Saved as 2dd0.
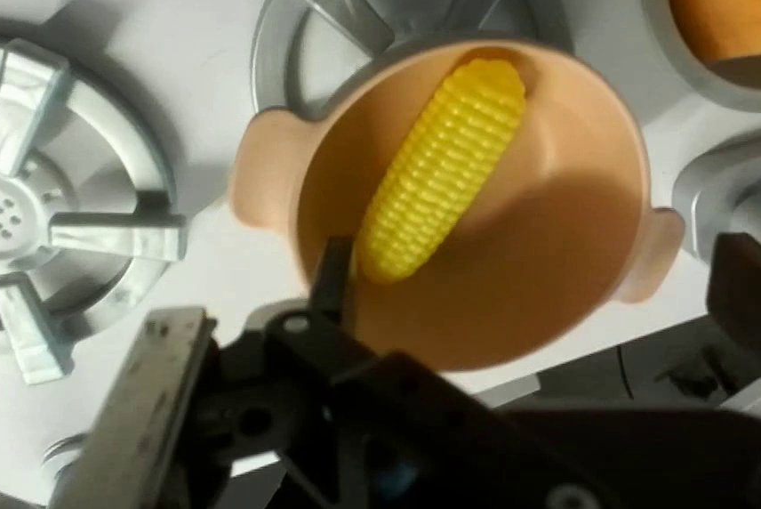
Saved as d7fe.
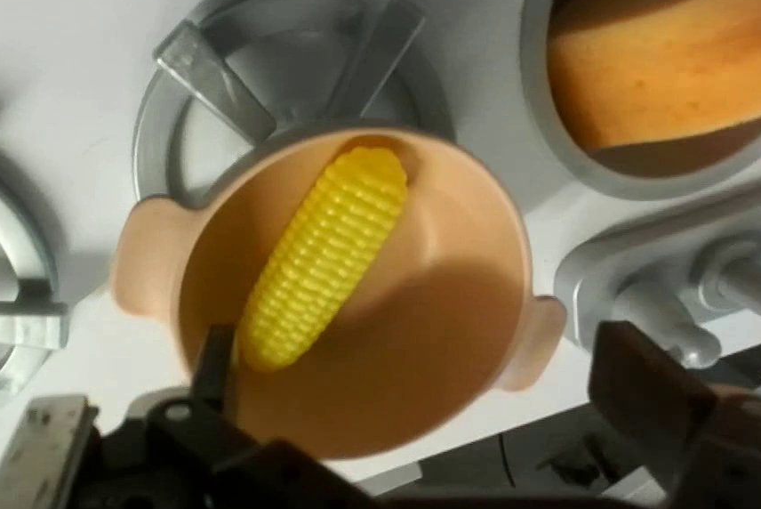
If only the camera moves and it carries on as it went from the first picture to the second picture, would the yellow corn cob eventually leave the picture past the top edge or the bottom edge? The bottom edge
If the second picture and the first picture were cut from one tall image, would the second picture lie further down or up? Up
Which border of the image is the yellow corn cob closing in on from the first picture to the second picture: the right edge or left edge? Left edge
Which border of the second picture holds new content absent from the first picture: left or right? Right
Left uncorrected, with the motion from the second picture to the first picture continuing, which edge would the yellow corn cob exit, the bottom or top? Top
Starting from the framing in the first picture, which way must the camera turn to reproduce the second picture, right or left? Right
